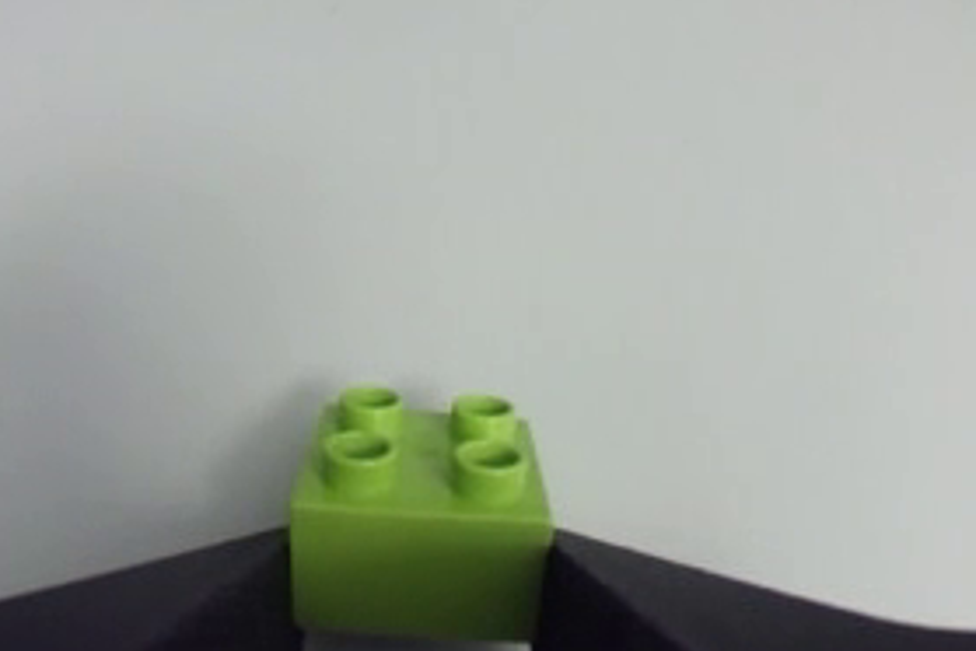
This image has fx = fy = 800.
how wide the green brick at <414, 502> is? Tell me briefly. Somewhere near 1.3 inches.
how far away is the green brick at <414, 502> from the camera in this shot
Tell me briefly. Roughly 4.1 inches.
